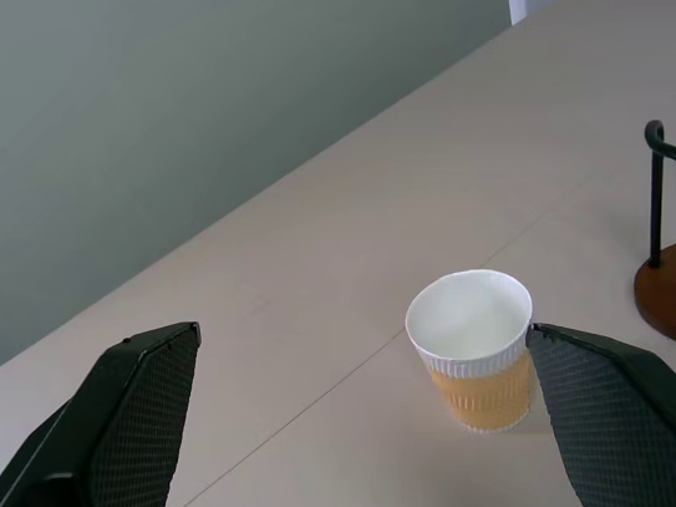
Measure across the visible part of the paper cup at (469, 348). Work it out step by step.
Physical span ≈ 10.1 cm
Opposite edges: (469, 270), (469, 427)
Span in pixels = 427 - 270 = 157 px
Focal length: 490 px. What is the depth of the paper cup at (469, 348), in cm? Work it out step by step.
Distance from the camera = focal length × physical span / span in pixels = 490 × 10.1 / 157 = 31.5 cm
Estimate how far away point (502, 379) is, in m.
0.28
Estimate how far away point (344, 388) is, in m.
0.40
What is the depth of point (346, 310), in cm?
46.4
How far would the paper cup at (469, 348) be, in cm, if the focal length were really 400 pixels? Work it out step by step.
Distance from the camera = focal length × physical span / span in pixels = 400 × 10.1 / 157 = 25.7 cm
